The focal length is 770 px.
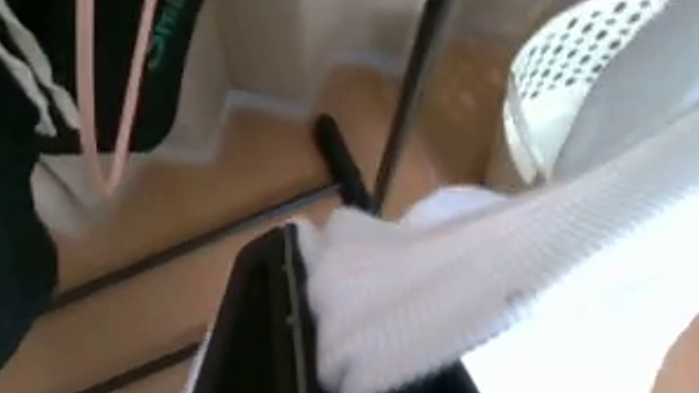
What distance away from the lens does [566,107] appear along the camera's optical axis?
1390 millimetres

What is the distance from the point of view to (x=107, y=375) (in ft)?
3.980

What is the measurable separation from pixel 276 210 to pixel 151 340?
0.302m

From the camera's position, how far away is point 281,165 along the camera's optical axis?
1.360 m

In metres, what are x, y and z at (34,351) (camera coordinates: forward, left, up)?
(1.215, 0.524, -0.256)

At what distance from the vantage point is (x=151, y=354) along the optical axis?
1.229 meters

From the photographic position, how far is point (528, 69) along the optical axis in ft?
3.929

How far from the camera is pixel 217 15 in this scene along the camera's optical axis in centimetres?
110.1

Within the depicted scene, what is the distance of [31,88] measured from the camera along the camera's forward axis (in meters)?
0.444

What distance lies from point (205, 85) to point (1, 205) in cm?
75.2

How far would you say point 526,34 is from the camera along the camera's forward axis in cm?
147.0

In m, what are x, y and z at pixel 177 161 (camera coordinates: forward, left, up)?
(1.349, 0.303, 0.062)

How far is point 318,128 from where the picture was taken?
1.369 metres

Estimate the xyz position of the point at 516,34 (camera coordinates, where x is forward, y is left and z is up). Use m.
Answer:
(1.480, -0.295, 0.288)
